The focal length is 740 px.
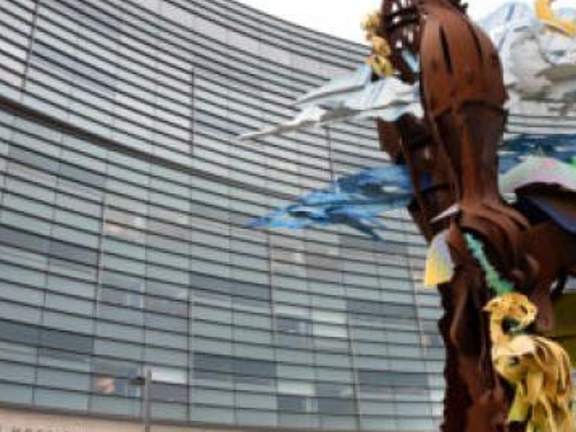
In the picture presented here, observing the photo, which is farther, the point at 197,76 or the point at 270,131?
the point at 197,76

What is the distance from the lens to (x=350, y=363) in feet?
134

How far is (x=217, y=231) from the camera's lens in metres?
42.0

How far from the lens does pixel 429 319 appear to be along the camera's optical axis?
44918mm

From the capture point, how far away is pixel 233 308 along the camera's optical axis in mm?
39571

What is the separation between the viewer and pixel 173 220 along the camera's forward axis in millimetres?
40881

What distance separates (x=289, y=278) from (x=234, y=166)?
7.82m

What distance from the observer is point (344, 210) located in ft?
42.7

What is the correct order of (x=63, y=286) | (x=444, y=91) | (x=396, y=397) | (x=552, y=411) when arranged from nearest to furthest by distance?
(x=552, y=411), (x=444, y=91), (x=63, y=286), (x=396, y=397)

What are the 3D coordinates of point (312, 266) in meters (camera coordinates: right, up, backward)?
(1.46, -3.01, -43.83)

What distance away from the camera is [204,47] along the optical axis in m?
49.2

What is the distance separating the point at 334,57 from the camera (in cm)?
5454

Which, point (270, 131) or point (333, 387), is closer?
point (270, 131)

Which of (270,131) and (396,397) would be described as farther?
(396,397)

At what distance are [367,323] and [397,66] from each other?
31175 millimetres

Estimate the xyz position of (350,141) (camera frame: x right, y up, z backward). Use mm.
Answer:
(4297, 5121, -49943)

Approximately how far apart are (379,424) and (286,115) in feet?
68.4

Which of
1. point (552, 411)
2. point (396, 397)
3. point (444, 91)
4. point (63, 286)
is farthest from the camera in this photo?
point (396, 397)

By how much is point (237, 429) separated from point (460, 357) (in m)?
27.1

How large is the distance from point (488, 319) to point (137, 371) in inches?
1079

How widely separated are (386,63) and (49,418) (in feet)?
76.8

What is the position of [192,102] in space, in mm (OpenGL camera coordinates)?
(-5820, 7027, -46062)

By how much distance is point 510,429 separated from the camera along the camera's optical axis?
8423mm
